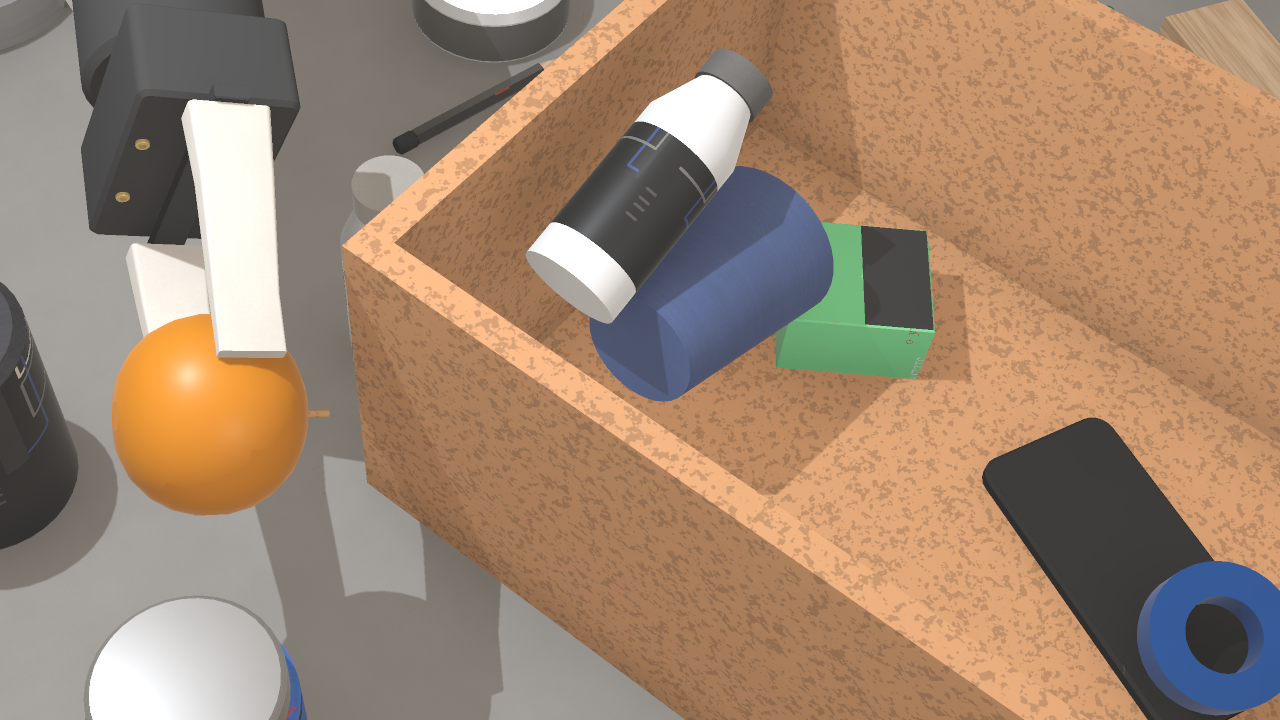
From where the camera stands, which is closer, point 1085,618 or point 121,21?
point 121,21

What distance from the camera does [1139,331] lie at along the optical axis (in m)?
0.783

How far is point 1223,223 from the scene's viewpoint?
0.708 metres

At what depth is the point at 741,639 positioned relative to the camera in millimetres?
592

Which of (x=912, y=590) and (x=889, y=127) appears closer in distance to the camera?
(x=912, y=590)

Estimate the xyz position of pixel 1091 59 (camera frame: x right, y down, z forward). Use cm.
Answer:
(19.1, -12.7, 69.4)

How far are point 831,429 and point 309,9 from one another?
36.8 centimetres

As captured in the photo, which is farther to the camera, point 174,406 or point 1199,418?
point 1199,418

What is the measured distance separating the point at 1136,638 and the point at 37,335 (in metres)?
0.508

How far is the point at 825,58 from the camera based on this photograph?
0.794m

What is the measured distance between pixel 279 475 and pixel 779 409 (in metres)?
0.285

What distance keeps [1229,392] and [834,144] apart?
0.741 feet

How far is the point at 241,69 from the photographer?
0.570 metres

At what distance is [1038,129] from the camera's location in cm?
73.9

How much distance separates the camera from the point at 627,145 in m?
0.646

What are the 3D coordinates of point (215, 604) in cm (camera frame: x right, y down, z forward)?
(-14.2, 8.2, 55.0)

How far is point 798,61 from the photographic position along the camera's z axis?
0.807 meters
